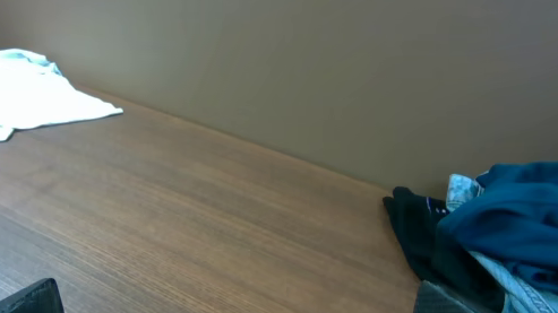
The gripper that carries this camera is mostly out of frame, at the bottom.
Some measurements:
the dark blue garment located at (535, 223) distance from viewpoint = 34.0 cm.
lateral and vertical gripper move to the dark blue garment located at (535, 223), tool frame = Right by 26.9 cm; down by 12.0 cm.
